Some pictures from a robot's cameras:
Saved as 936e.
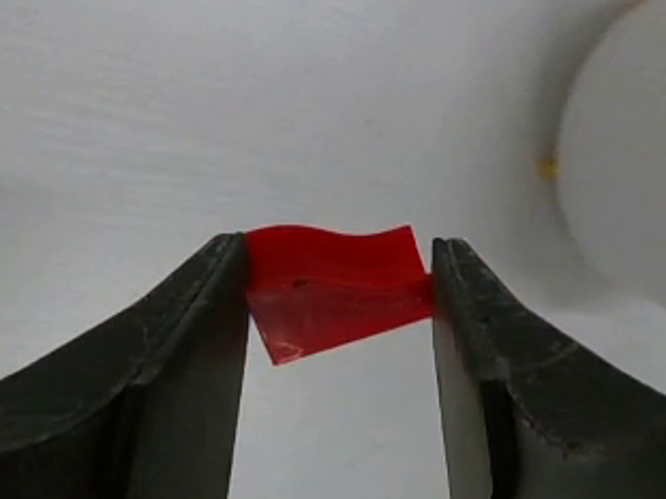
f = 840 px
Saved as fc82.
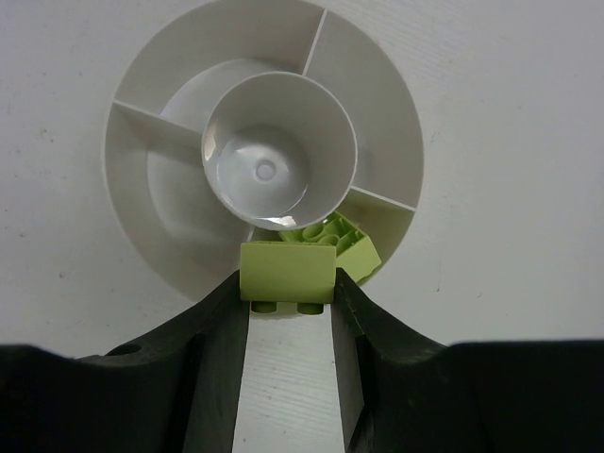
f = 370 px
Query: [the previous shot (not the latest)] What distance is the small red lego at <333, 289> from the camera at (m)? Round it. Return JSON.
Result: {"value_m": 0.14}
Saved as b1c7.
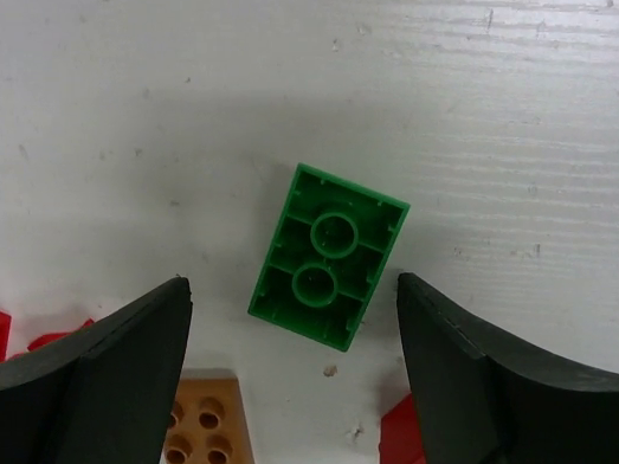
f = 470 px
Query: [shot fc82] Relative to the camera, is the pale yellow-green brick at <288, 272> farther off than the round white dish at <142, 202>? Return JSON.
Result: {"value": false}
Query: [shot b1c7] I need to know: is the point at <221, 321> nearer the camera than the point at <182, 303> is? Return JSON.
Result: {"value": false}
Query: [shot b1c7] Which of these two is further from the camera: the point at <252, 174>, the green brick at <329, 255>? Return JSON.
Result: {"value": "point at <252, 174>"}
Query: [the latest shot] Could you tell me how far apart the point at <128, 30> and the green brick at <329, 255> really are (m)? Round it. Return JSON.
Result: {"value_m": 0.09}
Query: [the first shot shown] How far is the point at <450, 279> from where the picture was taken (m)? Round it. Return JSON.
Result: {"value_m": 0.12}
